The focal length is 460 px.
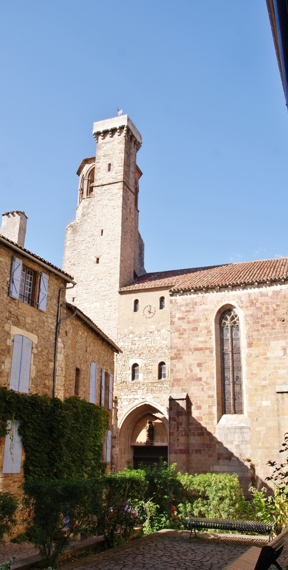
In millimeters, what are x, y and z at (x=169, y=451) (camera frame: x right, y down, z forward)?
(953, 6118, 17031)

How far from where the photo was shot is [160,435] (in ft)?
76.6

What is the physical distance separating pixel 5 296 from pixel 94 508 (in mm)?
5936

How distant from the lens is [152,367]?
23.3 m

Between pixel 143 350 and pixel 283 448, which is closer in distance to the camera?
pixel 283 448

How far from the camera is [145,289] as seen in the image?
82.1 ft

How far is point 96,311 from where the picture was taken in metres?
26.2

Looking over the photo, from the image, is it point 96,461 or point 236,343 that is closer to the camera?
point 96,461

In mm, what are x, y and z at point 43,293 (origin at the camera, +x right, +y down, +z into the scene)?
(-2930, 259, 13477)

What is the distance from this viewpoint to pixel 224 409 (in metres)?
17.5

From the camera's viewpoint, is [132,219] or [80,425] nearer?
[80,425]

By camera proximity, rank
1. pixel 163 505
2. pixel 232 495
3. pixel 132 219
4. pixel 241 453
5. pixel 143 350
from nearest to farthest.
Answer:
pixel 163 505
pixel 232 495
pixel 241 453
pixel 143 350
pixel 132 219

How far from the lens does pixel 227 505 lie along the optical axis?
1320cm

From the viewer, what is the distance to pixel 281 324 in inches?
687

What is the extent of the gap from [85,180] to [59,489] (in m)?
26.1

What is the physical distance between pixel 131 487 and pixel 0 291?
18.5 feet

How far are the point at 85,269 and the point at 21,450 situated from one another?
55.9ft

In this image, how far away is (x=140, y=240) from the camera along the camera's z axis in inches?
1235

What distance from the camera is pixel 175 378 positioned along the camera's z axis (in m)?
18.3

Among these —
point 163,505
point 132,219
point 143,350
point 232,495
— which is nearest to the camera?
point 163,505

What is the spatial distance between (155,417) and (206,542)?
1386 cm

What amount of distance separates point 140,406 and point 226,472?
752cm

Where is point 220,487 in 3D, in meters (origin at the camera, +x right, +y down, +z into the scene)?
(2.30, 6.05, 13.85)
